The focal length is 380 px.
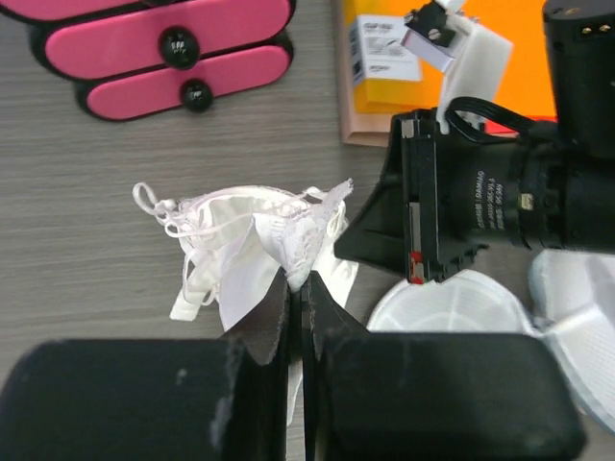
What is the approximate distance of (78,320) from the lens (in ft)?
1.024

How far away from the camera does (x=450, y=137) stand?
20.2cm

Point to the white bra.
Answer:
[241, 235]

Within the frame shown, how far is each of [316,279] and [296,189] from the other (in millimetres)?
230

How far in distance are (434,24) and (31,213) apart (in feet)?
1.160

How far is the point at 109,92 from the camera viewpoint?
0.312m

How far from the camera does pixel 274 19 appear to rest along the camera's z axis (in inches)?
11.64

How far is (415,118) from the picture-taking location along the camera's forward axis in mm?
198

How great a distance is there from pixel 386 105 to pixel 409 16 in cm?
13.4

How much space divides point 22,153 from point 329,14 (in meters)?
0.336

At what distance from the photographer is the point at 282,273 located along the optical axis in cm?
13.8

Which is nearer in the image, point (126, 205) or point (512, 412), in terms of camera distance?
point (512, 412)

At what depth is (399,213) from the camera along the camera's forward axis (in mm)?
242

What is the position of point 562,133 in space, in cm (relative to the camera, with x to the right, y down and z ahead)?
(10.0, -3.9, 14.7)

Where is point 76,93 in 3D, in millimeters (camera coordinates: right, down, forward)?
(-192, -115, 309)

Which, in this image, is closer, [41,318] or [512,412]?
[512,412]

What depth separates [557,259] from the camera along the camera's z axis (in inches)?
12.04
